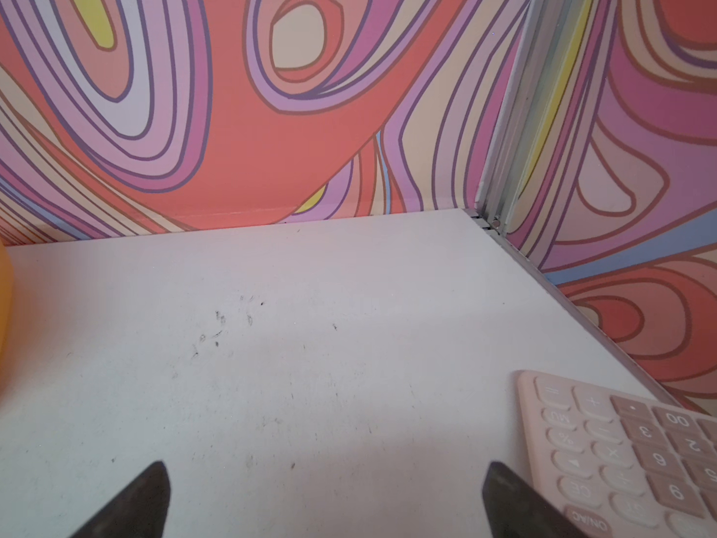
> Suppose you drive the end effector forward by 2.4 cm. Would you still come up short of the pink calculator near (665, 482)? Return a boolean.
True
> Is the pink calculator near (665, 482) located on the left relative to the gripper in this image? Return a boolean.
False
